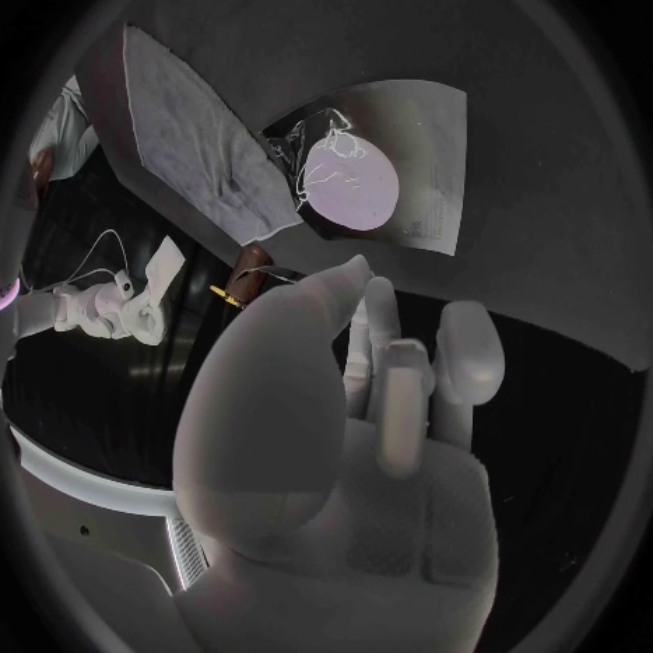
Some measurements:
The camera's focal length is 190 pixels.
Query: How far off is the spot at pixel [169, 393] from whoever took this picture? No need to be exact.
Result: Around 106 centimetres.
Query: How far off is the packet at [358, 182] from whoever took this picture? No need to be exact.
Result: Around 14 centimetres.
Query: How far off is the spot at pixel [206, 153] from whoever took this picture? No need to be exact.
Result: Around 18 centimetres.
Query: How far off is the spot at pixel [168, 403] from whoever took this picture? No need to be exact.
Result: Around 105 centimetres.
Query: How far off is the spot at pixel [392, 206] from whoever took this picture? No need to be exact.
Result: Around 15 centimetres.
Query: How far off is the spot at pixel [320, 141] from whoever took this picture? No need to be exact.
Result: Around 12 centimetres.
